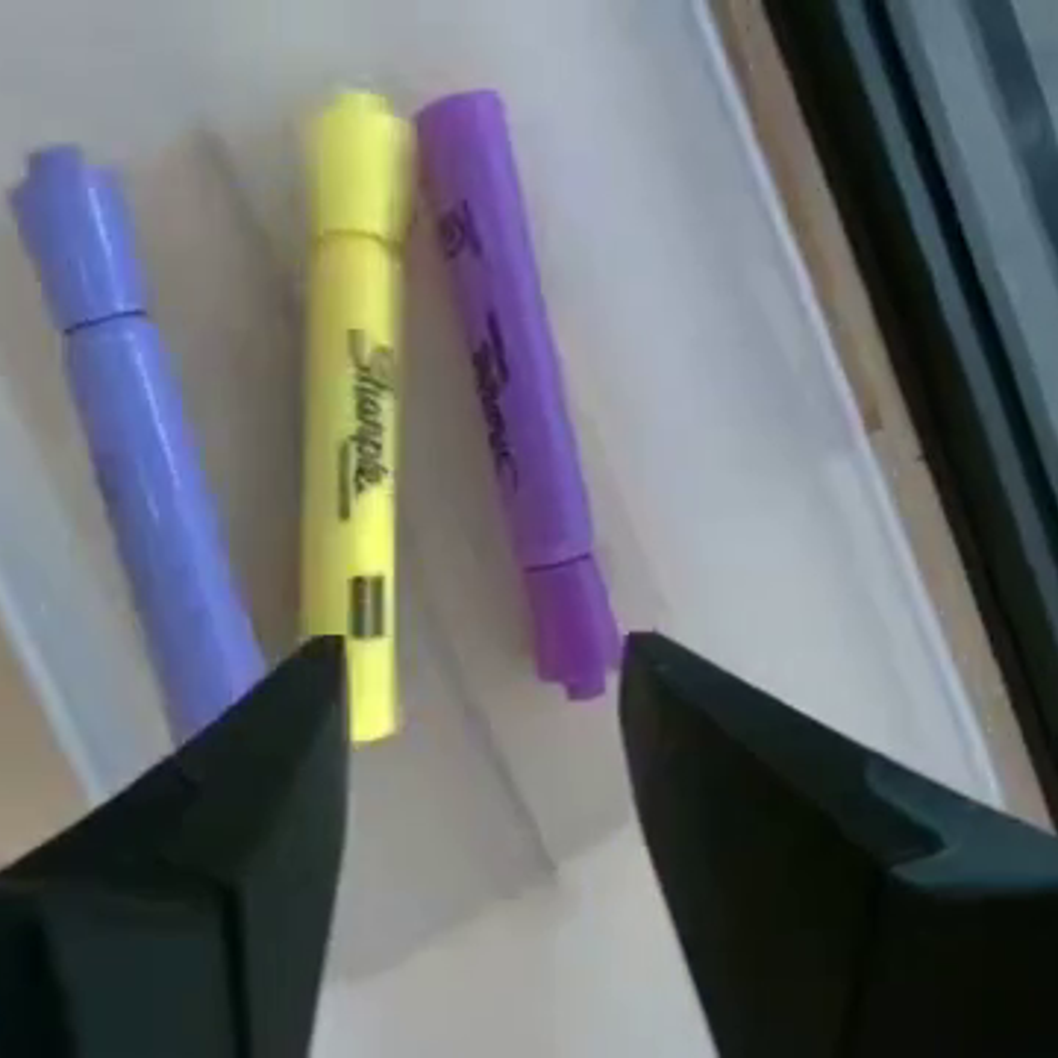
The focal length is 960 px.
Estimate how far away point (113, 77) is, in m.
0.184
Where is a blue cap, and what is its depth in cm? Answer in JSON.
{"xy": [69, 195], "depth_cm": 16.4}
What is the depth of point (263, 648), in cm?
19.0
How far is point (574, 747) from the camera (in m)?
0.214
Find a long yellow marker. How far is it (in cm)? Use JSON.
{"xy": [362, 133], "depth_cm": 18.1}
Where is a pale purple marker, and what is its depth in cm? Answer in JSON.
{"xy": [471, 186], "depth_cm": 18.8}
